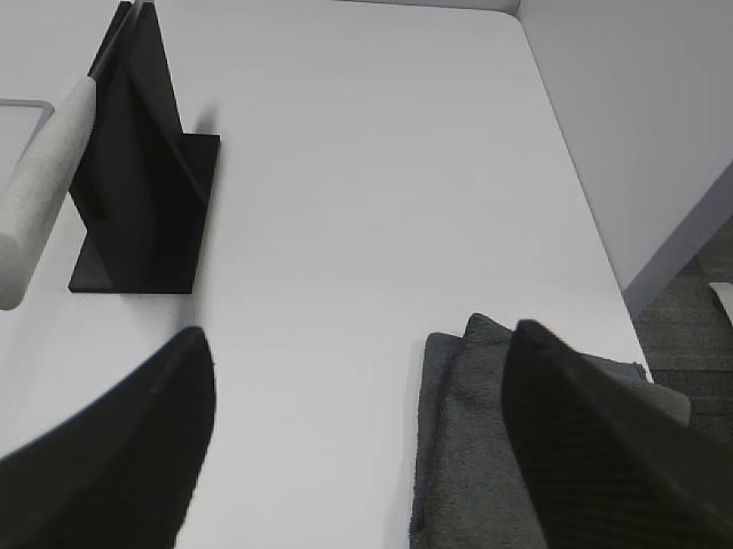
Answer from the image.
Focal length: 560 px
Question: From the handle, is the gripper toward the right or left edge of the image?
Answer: Right.

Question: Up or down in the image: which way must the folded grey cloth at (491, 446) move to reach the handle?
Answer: Up.

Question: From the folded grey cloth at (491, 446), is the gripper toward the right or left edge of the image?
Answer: Left.

